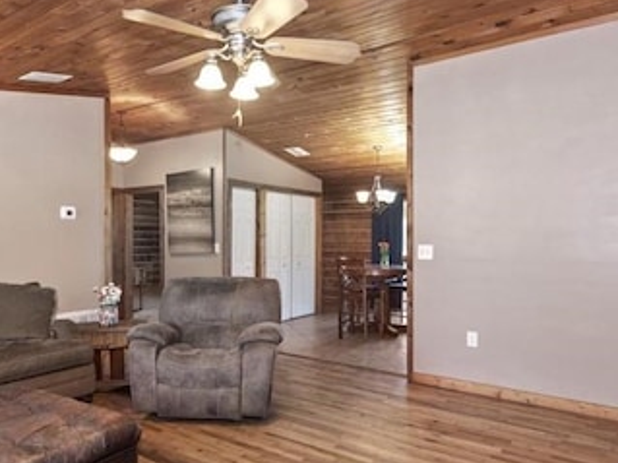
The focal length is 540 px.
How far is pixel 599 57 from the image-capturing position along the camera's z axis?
3.95 m

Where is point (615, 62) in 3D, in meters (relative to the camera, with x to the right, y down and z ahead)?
(2.02, -1.13, 3.90)

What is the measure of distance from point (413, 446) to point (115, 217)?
18.6ft

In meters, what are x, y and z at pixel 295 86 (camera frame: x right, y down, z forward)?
(-0.16, -1.36, 5.11)

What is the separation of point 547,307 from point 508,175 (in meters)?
1.02

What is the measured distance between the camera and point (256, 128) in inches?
262

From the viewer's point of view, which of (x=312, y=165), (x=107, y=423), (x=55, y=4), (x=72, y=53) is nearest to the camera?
(x=107, y=423)

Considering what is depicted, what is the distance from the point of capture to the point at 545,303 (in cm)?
417

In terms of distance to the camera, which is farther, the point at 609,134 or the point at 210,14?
the point at 609,134

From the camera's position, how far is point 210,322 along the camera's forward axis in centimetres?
405

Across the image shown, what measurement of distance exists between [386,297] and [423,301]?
7.65 ft

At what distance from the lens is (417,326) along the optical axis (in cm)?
468

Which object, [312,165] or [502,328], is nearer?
[502,328]

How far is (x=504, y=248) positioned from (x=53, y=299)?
3490mm

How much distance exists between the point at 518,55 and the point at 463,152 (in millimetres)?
790

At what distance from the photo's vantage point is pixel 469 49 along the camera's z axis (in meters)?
4.41

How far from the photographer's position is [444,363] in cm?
456

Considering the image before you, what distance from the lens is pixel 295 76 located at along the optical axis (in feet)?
15.9

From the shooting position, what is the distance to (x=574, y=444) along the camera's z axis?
3419mm

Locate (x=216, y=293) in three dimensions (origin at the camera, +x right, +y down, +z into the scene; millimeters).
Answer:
(-738, 480, 4101)

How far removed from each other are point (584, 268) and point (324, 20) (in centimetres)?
249

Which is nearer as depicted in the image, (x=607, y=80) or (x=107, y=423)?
(x=107, y=423)

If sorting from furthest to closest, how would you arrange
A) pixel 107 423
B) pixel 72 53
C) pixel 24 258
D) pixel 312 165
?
1. pixel 312 165
2. pixel 24 258
3. pixel 72 53
4. pixel 107 423
